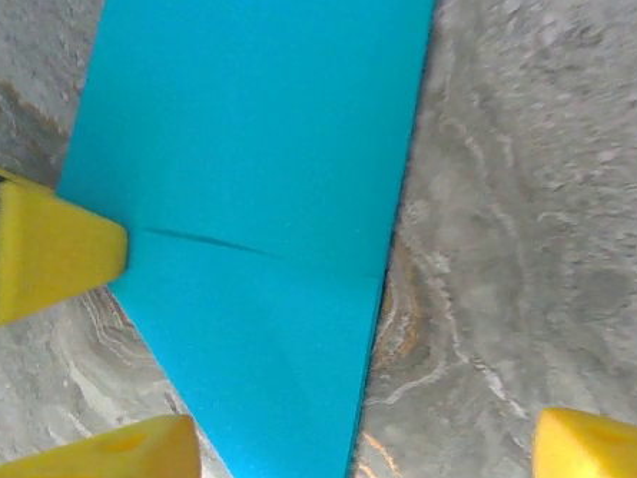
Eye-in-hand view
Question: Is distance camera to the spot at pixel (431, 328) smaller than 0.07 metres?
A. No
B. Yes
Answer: A.

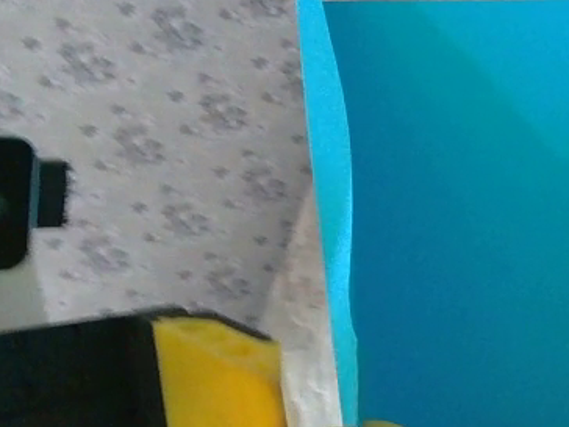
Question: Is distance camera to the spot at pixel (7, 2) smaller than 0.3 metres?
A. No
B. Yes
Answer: A.

